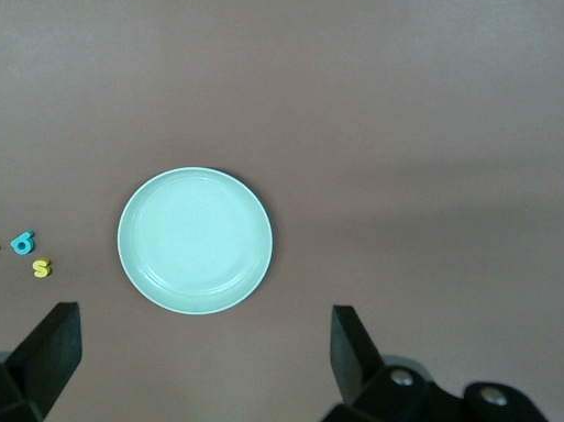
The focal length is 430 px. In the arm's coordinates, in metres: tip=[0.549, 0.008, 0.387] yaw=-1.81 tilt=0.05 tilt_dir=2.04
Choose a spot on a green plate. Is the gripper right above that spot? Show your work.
Green plate: pixel (194, 241)
Where the gripper would land: (237, 161)
Error right in the image ≈ -0.060 m
Error up in the image ≈ -0.106 m
Image right, in the arm's axes = (cos(yaw), sin(yaw)) = (cos(-1.81), sin(-1.81)) = (-0.237, -0.972)
Image up, in the arm's axes = (-sin(yaw), cos(yaw)) = (0.972, -0.237)
Move = error right · image right + error up · image up = -0.060 · (-0.237, -0.972) + (-0.106) · (0.972, -0.237) = (-0.089, 0.083) m
New position = tip + move = (0.549, 0.008) + (-0.089, 0.083) = (0.460, 0.091) m
Distance to move = √((-0.089)² + 0.083²) = 0.122 m
Lined up (within 0.02 m)? 0.122 ≥ 0.02, so no
